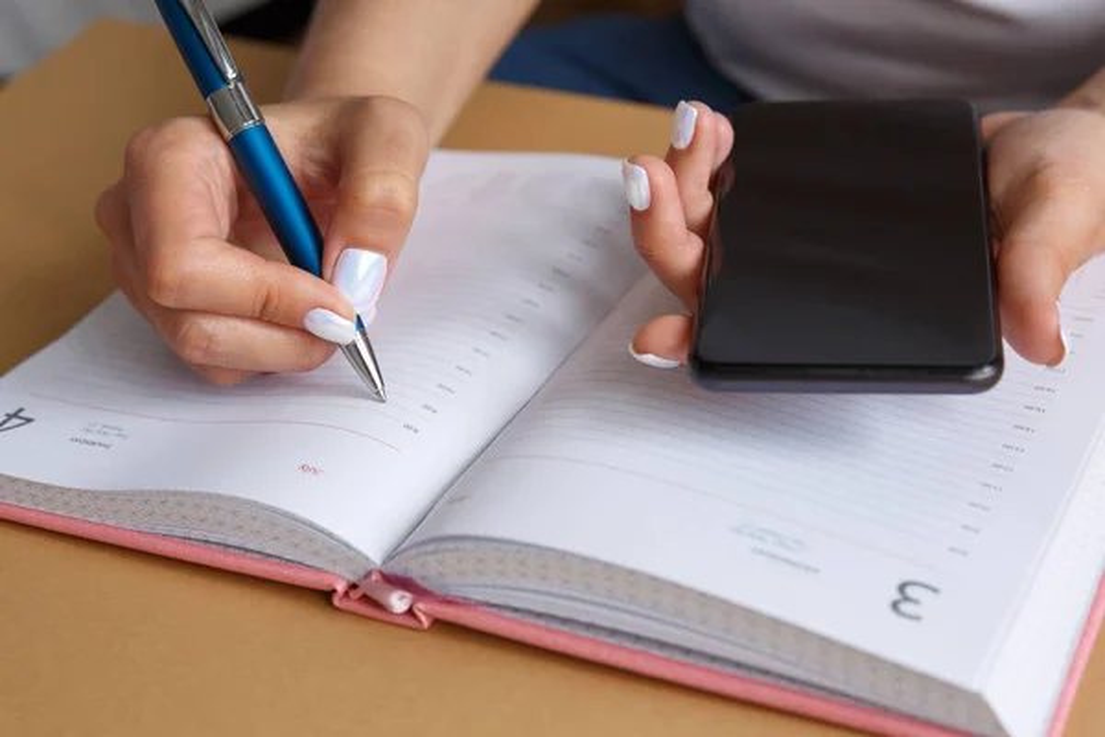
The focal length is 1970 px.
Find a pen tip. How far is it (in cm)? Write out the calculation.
Position in the image: (365, 365)
Endpoints: (358, 330), (383, 402)
Size in the image = √((383 - 358)² + (402 - 330)²) = 76 px
Actual size ≈ 2.0 cm
Depth = focal length × actual size / size in the image = 1970 × 2.0 / 76 = 51.8 cm
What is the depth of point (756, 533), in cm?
45.4
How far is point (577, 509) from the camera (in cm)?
46.5
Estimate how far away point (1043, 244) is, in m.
0.482
